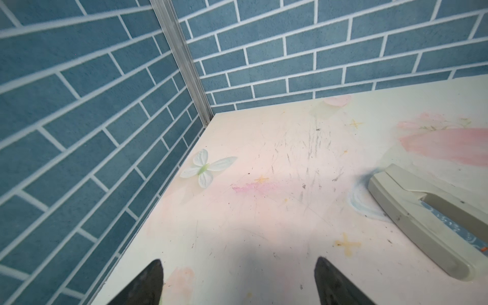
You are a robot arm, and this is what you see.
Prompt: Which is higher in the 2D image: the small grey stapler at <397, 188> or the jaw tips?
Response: The small grey stapler at <397, 188>.

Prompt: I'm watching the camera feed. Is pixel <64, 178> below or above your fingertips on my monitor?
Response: Above.

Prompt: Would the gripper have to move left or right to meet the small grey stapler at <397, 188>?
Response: Right.

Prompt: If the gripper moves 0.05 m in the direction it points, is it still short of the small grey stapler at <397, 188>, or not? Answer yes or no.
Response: Yes.

